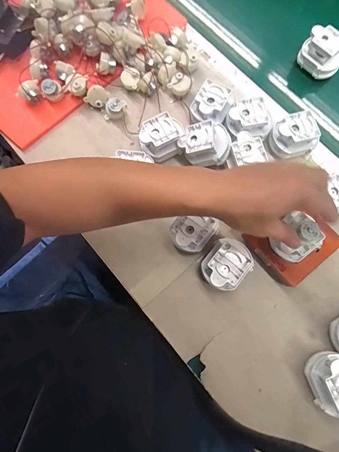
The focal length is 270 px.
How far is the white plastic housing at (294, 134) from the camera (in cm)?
40.8
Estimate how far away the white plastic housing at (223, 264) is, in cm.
37.4
